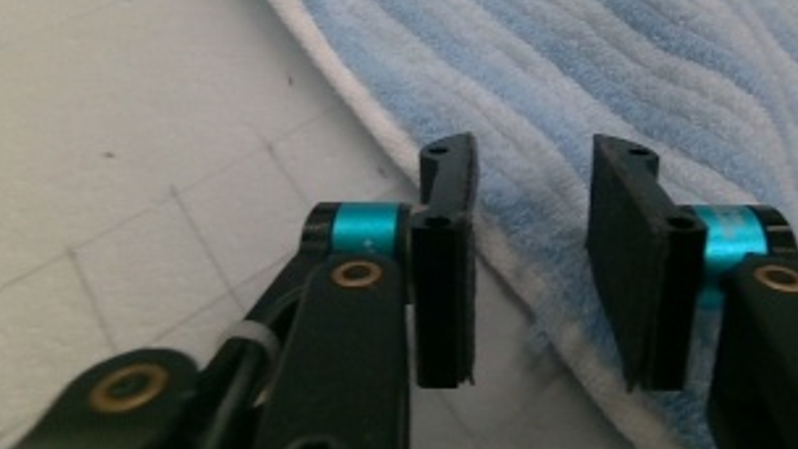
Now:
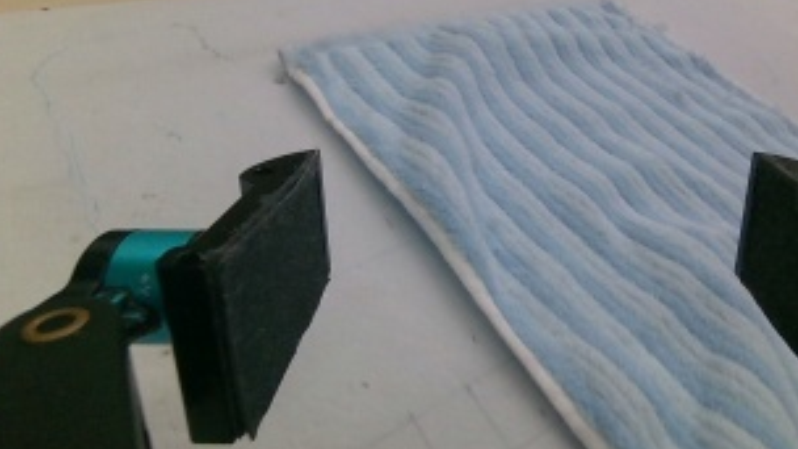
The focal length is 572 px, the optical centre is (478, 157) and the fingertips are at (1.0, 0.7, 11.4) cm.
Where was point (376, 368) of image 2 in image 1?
[130, 132]
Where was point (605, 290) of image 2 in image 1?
out of view
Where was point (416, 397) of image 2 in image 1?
[184, 165]
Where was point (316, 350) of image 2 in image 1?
[39, 116]
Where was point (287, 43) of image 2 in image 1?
out of view
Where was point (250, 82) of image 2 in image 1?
out of view
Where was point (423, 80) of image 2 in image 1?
out of view
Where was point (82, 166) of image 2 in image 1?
out of view
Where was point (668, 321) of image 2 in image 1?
[594, 18]
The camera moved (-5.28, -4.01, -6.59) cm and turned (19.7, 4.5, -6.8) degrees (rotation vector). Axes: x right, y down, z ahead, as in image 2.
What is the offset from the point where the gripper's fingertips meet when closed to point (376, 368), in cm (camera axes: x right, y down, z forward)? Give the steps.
Same point in image 1: (130, 132)
Lens distortion: small
With the camera's turn undone = (130, 132) rotated by (-19.7, -4.5, 6.8) degrees = (46, 289)
Parallax in x = 46 - 376 = -330 px
Pixels from centre = 46 - 478 = -432 px
Depth = (focal length × move right - pixels from centre × move ahead) / parallax = (572 × (-5.28) - (-432) × (-6.59)) / (-330) = (-3020.16 - 2846.88) / (-330) = -5867.04 / (-330) = 17.8 cm
Right of the camera = (x - centre x) × depth / focal length = (376 - 478) × 17.8 / 572 = -3.2 cm
Down from the camera = (y - centre y) × depth / focal length = (368 - 157) × 17.8 / 572 = 6.6 cm
Offset = (right, down, depth) - fingertips = (-3.2, 6.6, 17.8) - (1.0, 0.7, 11.4) = (-4.2, 5.9, 6.4) cm
Between the fingers? no
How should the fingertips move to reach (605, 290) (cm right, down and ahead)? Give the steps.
Same point in image 1: out of view, so can't triangulate
Depth ≈ 21.9 cm
Right of the camera = (x - centre x) × depth / focal length = (605 - 478) × 21.9 / 572 = 4.9 cm
Down from the camera = (y - centre y) × depth / focal length = (290 - 157) × 21.9 / 572 = 5.1 cm
Offset = (right, down, depth) - fingertips = (4.9, 5.1, 21.9) - (1.0, 0.7, 11.4) = (3.9, 4.4, 10.5) cm
Between the fingers? no
